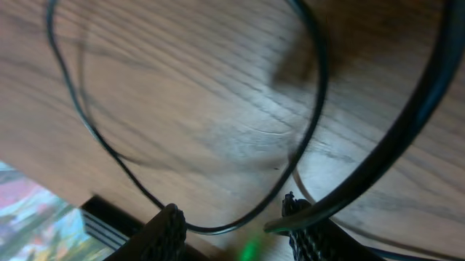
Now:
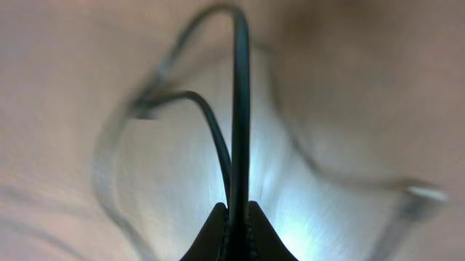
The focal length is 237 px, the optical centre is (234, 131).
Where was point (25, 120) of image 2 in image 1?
out of view
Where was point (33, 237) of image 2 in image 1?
[60, 81]
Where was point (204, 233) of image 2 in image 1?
on the gripper
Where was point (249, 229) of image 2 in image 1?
on the gripper
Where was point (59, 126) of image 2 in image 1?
out of view
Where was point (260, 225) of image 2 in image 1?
on the gripper
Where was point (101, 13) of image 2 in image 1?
out of view
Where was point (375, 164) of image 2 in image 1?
out of view
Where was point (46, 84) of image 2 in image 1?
out of view
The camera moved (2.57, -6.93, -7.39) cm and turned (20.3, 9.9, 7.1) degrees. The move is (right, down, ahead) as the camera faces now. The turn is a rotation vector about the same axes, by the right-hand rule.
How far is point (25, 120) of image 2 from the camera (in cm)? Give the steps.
Match in image 1: out of view, so can't triangulate
Estimated depth ≈ 23.3 cm
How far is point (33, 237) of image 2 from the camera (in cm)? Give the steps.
Match in image 1: (60, 81)
Lens distortion: small
Corrected for the turn = (60, 81) rotated by (-20.3, -9.9, -7.1) degrees = (-14, 193)
Shift in x = -14 - 33 = -47 px
Pixels from centre = -14 - 234 = -248 px
Depth = (focal length * move right - pixels from centre * move ahead) / shift = (237 * 2.57 - (-248) * (-7.39)) / (-47) = (609.09 - 1832.72) / (-47) = -1223.63 / (-47) = 26.0 cm
